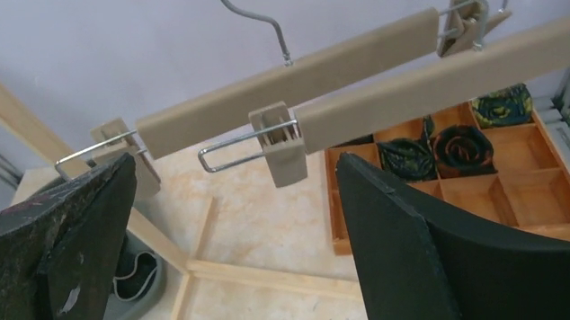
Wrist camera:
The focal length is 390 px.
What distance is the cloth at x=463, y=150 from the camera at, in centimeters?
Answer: Looks like 61.3 centimeters.
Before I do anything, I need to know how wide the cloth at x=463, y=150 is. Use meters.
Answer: Maybe 0.089 meters.
